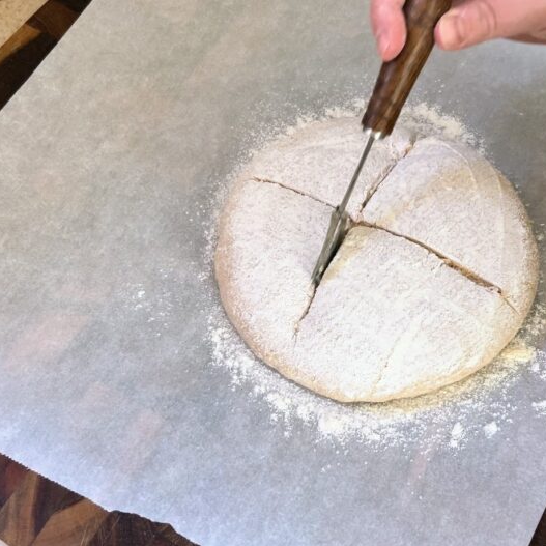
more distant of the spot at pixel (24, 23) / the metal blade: The spot at pixel (24, 23).
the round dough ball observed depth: 57.2 cm.
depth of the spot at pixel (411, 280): 56.9 cm.
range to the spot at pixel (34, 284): 59.1 cm.
